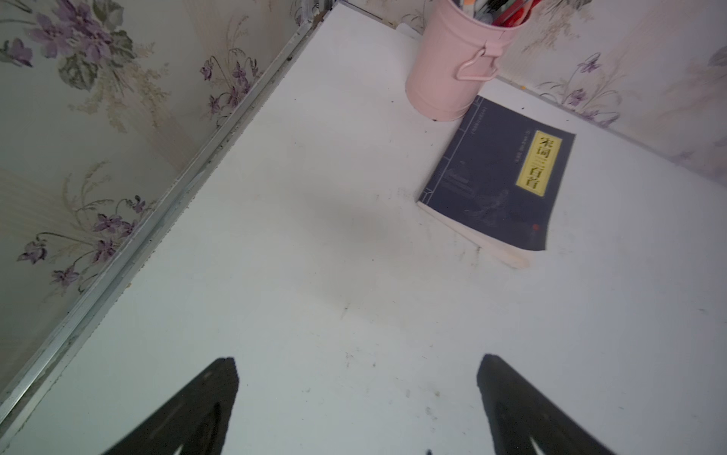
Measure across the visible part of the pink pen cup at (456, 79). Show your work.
Actual size ~ 11.5 cm
Edges: (442, 121), (477, 20)
Size in pixels = sqrt((477 - 442)**2 + (121 - 20)**2) = 107 px
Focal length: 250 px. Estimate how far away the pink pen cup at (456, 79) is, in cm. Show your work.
Distance = focal length * actual size / size in pixels = 250 * 11.5 / 107 = 26.9 cm
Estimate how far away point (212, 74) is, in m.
0.30
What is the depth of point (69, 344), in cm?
23.2
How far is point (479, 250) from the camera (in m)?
0.29
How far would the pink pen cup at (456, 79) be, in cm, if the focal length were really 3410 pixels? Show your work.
Distance = focal length * actual size / size in pixels = 3410 * 11.5 / 107 = 366.5 cm
